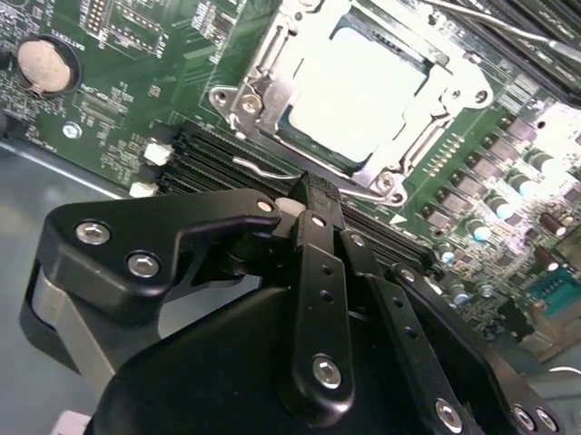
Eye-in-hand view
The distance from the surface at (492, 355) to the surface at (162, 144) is 14.0 centimeters.
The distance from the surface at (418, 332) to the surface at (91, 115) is 15.8 centimeters.
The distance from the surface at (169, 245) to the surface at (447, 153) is 13.5 centimeters.
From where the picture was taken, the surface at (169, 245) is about 8.0 centimeters away.
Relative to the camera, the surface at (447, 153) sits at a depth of 16.5 centimeters.
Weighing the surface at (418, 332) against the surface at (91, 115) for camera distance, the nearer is the surface at (418, 332).
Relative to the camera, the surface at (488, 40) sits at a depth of 13.9 centimeters.
